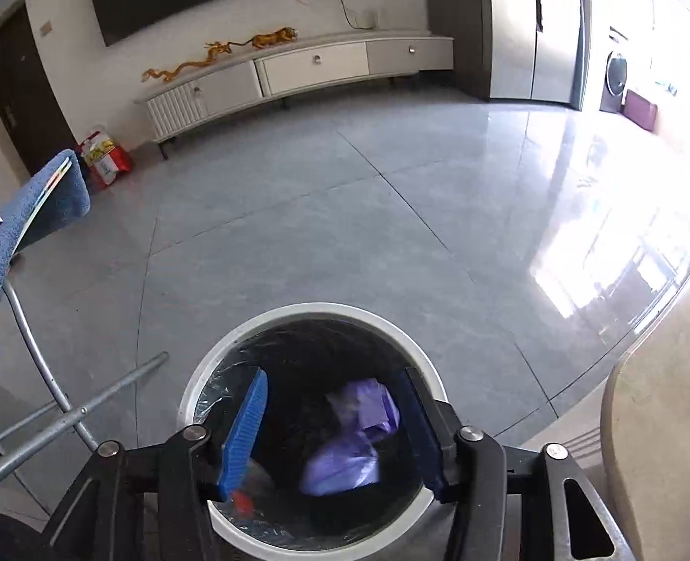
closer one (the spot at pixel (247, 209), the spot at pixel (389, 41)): the spot at pixel (247, 209)
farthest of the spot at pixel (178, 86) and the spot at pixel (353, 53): the spot at pixel (353, 53)
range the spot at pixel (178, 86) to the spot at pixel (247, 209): 95.0 centimeters
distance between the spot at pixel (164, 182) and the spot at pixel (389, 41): 140.5 centimeters
